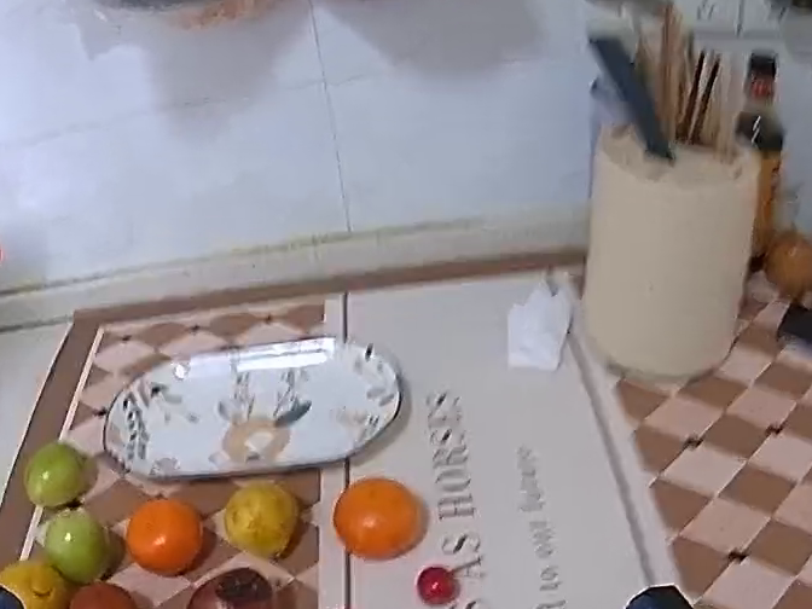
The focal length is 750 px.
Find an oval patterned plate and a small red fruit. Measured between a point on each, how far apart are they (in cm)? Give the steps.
Oval patterned plate: pixel (302, 402), depth ≈ 69.6 cm
Small red fruit: pixel (436, 583), depth ≈ 52.0 cm
Offset in the image plane ≈ 16.0 cm
Depth offset = 69.6 − 52.0 = 17.6 cm
Straight-line distance = √(offset in the image plane² + depth offset²) = √(16.0² + 17.6²) = 23.8 cm
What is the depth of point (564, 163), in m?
0.76
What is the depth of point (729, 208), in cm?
52.8
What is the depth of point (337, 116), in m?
0.73
